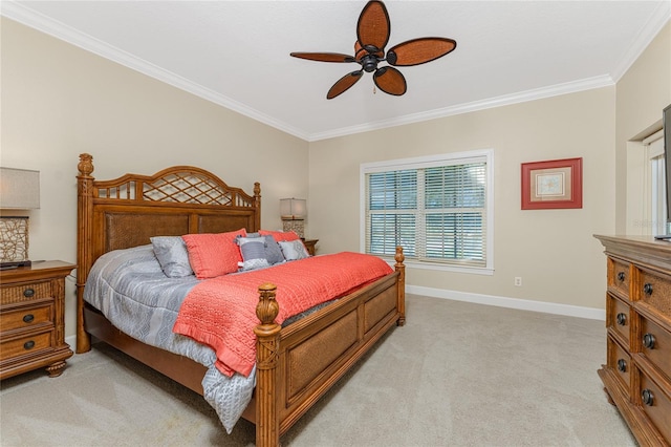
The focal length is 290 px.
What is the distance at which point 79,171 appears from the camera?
254 cm

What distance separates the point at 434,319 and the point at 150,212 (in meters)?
3.27

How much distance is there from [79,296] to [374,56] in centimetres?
313

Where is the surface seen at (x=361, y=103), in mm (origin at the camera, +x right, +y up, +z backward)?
(350, 1637, -3896)

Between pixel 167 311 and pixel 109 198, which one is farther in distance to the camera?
pixel 109 198

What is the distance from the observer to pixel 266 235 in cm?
316

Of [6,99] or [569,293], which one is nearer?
[6,99]

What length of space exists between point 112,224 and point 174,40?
5.78 feet

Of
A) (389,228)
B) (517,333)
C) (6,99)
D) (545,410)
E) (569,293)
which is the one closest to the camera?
(545,410)

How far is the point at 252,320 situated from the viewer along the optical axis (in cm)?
142

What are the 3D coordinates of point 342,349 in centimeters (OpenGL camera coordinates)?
(5, -87, -197)

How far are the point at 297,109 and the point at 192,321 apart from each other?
3375 millimetres

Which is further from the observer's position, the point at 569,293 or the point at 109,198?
the point at 569,293

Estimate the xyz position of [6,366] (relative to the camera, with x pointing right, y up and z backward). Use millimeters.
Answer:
(-2159, -940, -1877)

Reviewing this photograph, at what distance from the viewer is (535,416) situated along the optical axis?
66.1 inches

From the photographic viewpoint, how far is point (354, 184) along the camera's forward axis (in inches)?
194

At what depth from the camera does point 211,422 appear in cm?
162

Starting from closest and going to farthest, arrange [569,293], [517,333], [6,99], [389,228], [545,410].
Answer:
1. [545,410]
2. [6,99]
3. [517,333]
4. [569,293]
5. [389,228]

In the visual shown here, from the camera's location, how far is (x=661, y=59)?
2289 millimetres

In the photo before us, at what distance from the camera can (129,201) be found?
275cm

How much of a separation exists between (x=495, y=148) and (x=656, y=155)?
1.49 metres

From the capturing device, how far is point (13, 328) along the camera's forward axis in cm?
192

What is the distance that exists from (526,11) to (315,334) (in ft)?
9.26
